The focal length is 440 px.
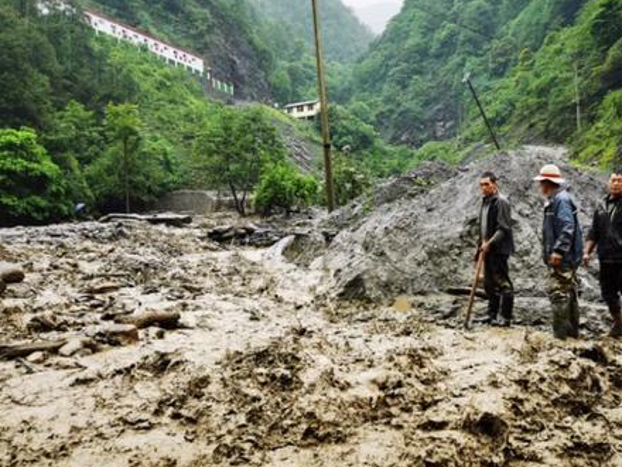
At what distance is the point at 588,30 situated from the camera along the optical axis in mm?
43695

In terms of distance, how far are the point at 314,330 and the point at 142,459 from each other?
325 cm

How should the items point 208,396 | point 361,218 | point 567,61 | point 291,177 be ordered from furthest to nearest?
point 567,61 > point 291,177 > point 361,218 > point 208,396

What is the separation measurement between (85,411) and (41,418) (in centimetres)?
31

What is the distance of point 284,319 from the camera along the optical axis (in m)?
6.56

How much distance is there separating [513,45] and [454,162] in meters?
36.8

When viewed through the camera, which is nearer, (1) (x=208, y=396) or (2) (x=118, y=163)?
(1) (x=208, y=396)

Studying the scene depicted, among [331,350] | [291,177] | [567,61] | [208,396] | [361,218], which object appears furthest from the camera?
[567,61]

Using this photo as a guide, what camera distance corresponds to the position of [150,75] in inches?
2730

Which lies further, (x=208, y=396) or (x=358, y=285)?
(x=358, y=285)

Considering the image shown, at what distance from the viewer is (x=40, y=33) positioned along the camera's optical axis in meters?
45.4

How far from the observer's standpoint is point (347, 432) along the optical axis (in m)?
3.04

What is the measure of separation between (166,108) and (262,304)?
61.3 m

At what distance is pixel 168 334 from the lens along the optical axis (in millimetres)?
5524

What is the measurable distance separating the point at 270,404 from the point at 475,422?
1554 millimetres

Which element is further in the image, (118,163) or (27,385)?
(118,163)

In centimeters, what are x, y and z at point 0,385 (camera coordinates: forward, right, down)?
(404, -285, 140)

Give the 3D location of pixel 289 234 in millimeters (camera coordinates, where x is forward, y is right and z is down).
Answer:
(16742, -828, 52)

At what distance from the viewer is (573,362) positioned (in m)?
3.89

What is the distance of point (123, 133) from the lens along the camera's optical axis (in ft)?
114

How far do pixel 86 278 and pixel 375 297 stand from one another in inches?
247

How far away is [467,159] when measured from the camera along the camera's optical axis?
49081 millimetres

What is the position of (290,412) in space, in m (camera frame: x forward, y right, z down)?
(3.34, -0.16, 1.38)
